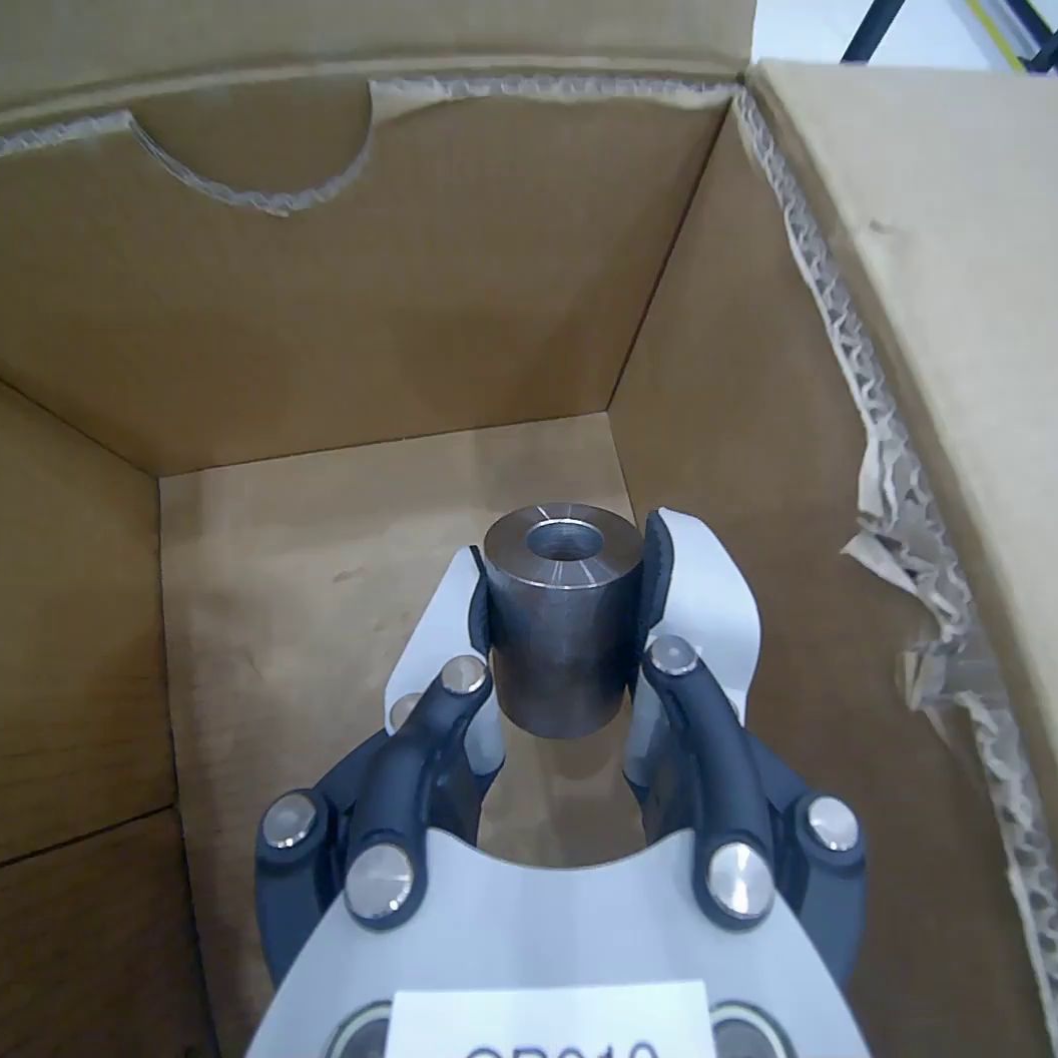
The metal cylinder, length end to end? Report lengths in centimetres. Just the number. 5.7
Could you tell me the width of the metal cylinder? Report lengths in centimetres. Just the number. 3.2
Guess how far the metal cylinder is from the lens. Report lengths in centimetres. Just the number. 10.3
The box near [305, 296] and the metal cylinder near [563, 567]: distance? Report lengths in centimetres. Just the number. 12.5
